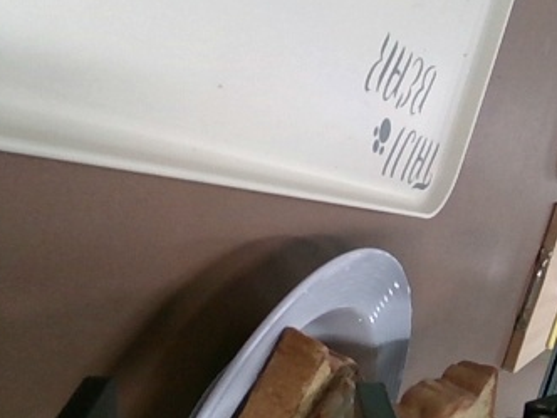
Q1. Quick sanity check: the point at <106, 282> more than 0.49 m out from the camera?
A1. No.

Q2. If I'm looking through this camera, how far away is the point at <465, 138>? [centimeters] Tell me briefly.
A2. The distance between the lens and the point at <465, 138> is 42.1 cm.

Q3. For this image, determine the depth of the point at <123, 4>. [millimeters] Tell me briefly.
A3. From the viewpoint of this photo, the point at <123, 4> is 176 mm away.

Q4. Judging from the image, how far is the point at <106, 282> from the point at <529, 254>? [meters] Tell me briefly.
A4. Going straight from the point at <106, 282> to the point at <529, 254> covers 0.699 m.

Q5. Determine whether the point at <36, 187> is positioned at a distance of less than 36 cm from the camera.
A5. Yes.

